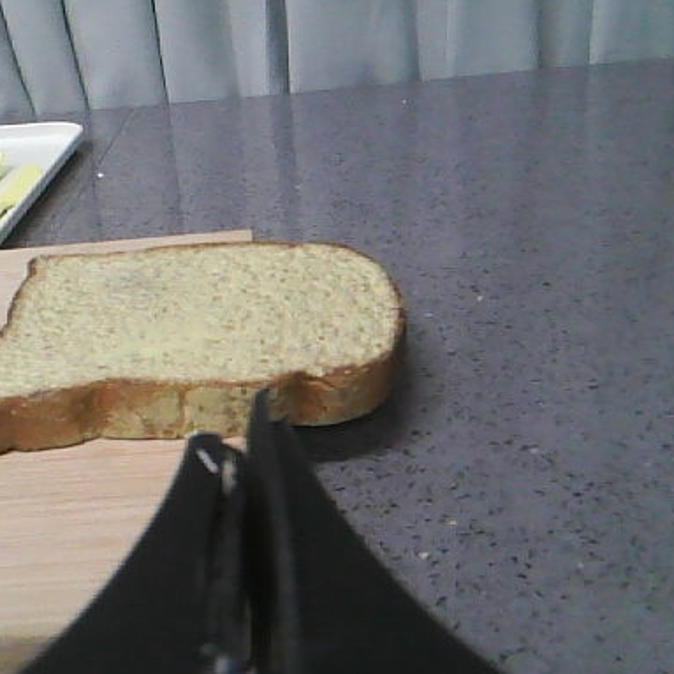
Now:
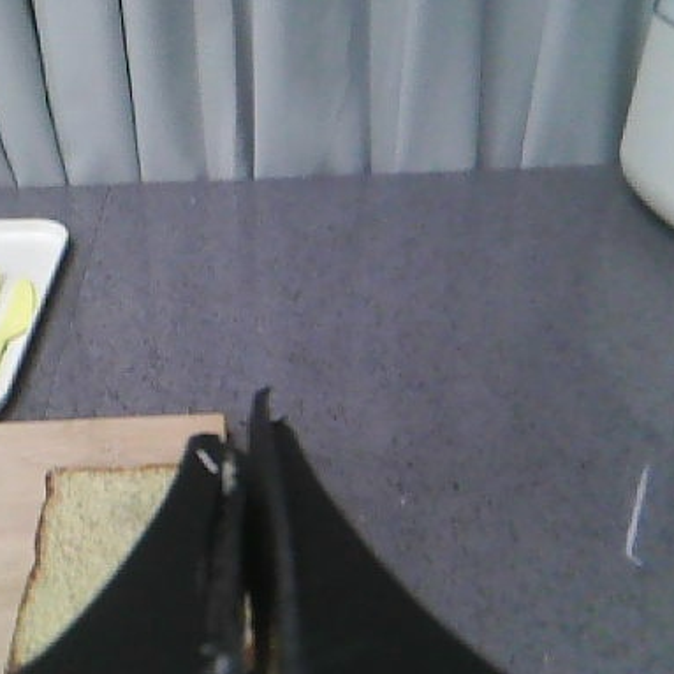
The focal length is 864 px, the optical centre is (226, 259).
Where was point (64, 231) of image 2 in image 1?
[78, 128]
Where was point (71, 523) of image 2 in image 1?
[54, 294]
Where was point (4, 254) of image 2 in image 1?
[11, 150]
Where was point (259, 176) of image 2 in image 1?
[296, 88]
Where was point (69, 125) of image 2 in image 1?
[88, 40]
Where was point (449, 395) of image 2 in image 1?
[529, 217]
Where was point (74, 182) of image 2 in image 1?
[95, 101]
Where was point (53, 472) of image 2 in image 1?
[38, 259]
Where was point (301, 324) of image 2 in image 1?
[346, 180]
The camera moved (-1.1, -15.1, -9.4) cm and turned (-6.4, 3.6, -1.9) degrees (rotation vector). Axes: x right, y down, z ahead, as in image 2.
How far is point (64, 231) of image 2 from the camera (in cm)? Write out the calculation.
Same point in image 1: (78, 128)
Lens distortion: small
Corrected for the turn = (78, 128) rotated by (6.4, -3.6, 1.9) degrees = (23, 19)
Shift in y = 19 - 231 = -212 px
Pixels from centre = 19 - 259 = -240 px
Depth = (focal length * move down - pixels from centre * move ahead) / shift = (864 * (-15.1) - (-240) * (-9.4)) / (-212) = (-13046.4 - 2256) / (-212) = -15302.4 / (-212) = 72.2 cm
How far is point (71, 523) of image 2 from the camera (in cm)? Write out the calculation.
Same point in image 1: (54, 294)
Lens distortion: small
Corrected for the turn = (54, 294) rotated by (6.4, -3.6, 1.9) degrees = (-3, 190)
Shift in y = 190 - 523 = -333 px
Pixels from centre = 190 - 259 = -69 px
Depth = (focal length * move down - pixels from centre * move ahead) / shift = (864 * (-15.1) - (-69) * (-9.4)) / (-333) = (-13046.4 - 648.6) / (-333) = -13695 / (-333) = 41.1 cm
